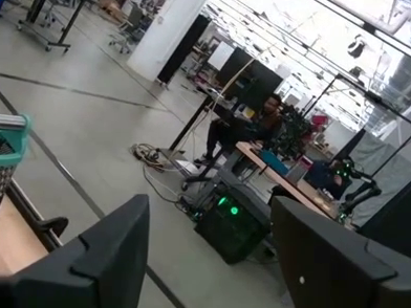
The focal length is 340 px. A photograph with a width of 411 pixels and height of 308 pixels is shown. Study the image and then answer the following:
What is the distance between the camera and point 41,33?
4959 mm

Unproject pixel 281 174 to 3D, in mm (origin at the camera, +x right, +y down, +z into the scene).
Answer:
(698, 189, 3250)

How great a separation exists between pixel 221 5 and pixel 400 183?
4.062m

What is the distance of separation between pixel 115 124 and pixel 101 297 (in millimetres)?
4231

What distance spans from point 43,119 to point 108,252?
3.416 metres

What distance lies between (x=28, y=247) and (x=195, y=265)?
88.52 inches

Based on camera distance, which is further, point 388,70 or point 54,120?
point 388,70

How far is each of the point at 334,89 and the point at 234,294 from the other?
3.112 m

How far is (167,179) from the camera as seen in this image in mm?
3752

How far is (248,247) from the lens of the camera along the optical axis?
3192 mm

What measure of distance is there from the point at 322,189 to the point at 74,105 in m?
2.825

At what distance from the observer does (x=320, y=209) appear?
302.3cm

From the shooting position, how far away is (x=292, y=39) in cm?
560.6

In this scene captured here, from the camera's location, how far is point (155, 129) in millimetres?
4978

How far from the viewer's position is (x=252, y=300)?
288.7 cm

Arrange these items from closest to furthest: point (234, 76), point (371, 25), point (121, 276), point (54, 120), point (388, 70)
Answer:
point (121, 276)
point (54, 120)
point (234, 76)
point (371, 25)
point (388, 70)

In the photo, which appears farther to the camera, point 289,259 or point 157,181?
point 157,181

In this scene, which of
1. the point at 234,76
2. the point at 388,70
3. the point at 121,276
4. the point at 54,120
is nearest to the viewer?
the point at 121,276

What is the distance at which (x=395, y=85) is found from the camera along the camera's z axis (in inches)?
216.35

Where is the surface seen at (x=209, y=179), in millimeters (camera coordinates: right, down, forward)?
(33, 291, 3913)

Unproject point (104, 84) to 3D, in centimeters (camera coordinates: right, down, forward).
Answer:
(-155.4, -106.7, 514.1)

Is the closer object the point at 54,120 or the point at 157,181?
the point at 54,120

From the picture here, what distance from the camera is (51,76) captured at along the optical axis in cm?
412.1
